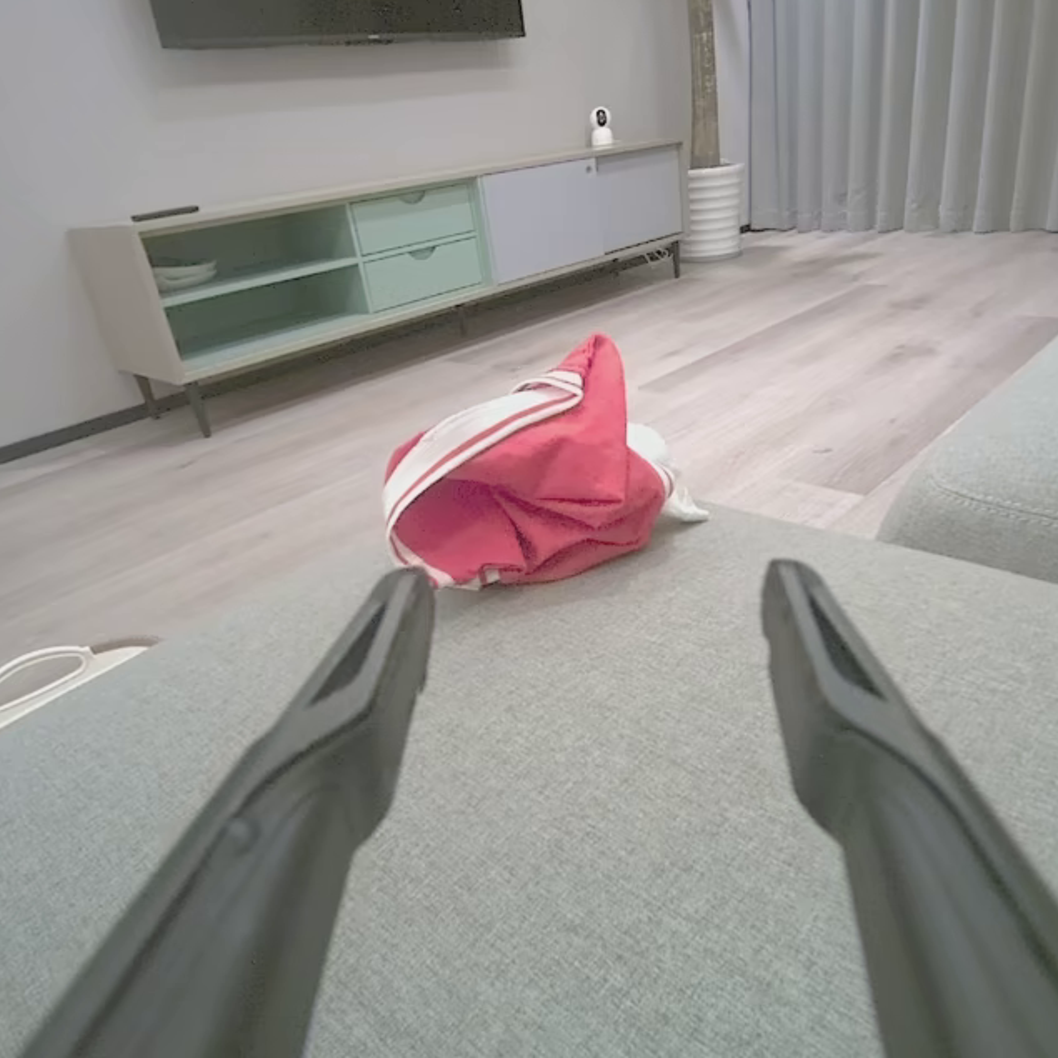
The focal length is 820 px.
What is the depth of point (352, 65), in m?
2.44
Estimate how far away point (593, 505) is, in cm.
41.7
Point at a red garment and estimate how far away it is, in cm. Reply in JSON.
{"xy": [522, 489], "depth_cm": 41.7}
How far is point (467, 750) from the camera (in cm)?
31.5
